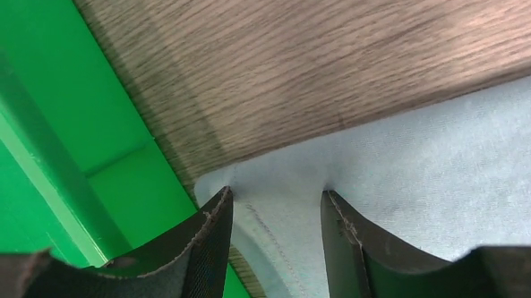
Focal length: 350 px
Where is the cloth at (x=464, y=172) left-right relative to the gripper fingers, and how far (m)? Right: 0.068 m
